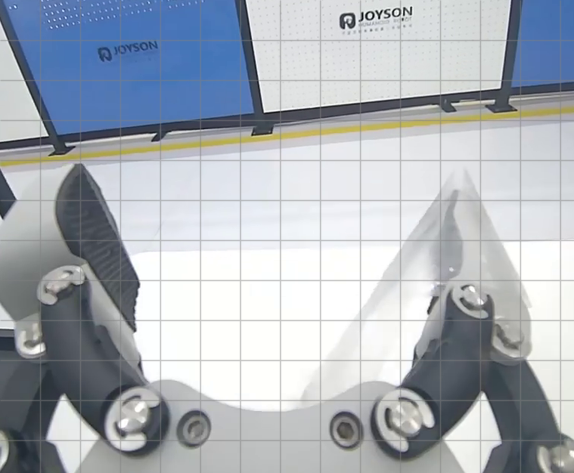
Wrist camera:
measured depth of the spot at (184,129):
230.9 centimeters
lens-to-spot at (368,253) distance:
37.3 centimeters
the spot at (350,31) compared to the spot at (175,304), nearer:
the spot at (175,304)
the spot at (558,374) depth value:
25.8 centimeters
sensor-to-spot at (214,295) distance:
35.5 centimeters
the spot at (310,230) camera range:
143.2 centimeters
